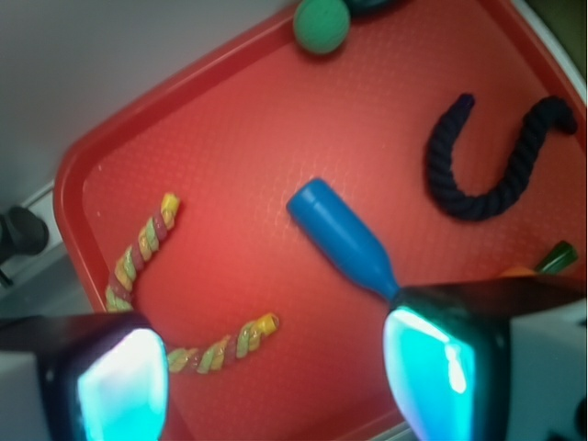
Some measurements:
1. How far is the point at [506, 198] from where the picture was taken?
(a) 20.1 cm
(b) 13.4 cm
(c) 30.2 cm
a
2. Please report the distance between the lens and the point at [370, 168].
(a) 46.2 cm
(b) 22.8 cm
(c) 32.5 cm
b
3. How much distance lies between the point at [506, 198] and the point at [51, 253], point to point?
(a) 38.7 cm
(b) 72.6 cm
a
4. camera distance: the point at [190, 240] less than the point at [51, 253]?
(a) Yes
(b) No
a
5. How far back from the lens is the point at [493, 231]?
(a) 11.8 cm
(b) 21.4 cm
b
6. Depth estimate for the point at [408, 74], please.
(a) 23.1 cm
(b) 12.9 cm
a
